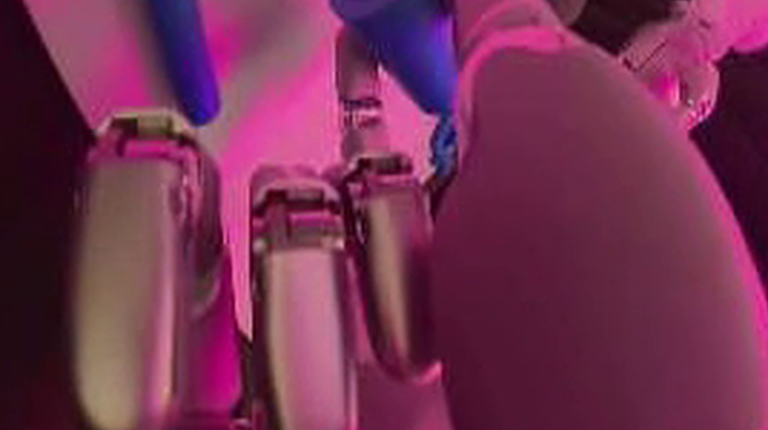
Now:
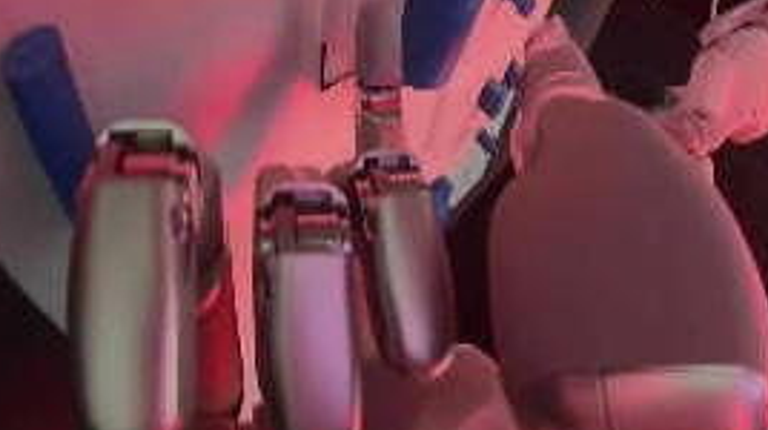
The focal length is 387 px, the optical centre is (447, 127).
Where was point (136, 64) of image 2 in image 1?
out of view
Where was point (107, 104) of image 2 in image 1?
out of view
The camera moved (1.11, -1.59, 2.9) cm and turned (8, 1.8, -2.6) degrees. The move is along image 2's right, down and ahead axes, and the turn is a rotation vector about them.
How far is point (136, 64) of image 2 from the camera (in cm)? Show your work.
Same point in image 1: out of view, so can't triangulate
Depth by eye ≈ 8.1 cm
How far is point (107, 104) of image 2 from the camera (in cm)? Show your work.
Same point in image 1: out of view, so can't triangulate
Depth by eye ≈ 7.7 cm
